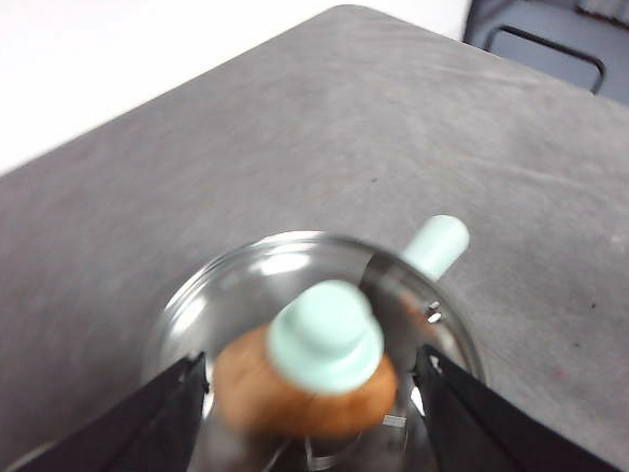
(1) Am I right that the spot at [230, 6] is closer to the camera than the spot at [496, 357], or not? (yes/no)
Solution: no
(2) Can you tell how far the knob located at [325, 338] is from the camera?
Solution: 19.7 cm
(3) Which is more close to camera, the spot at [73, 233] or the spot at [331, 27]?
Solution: the spot at [73, 233]
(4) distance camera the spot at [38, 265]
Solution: 42.0 cm
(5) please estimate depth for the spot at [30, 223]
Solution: 45.0 cm
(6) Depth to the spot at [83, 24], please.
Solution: 48.5 cm
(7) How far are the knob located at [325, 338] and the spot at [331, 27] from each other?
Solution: 66.7 cm
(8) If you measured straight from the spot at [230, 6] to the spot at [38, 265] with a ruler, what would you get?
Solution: 39.8 cm
